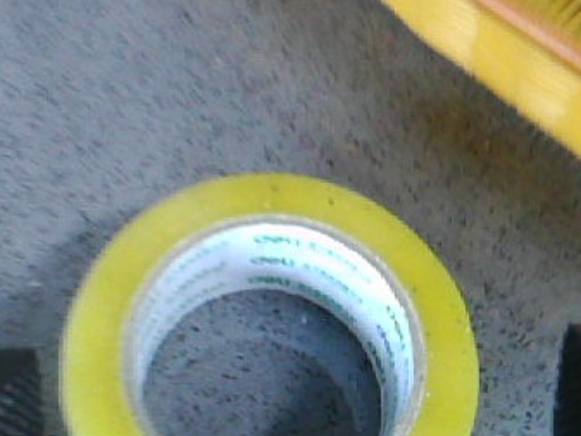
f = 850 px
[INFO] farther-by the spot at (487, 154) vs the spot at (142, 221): 83 mm
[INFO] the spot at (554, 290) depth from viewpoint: 298 mm
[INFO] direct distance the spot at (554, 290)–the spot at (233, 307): 113 mm
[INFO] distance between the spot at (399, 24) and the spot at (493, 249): 104 mm
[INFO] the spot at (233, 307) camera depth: 284 mm
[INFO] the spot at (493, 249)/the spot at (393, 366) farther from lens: the spot at (493, 249)
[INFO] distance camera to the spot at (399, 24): 345 mm
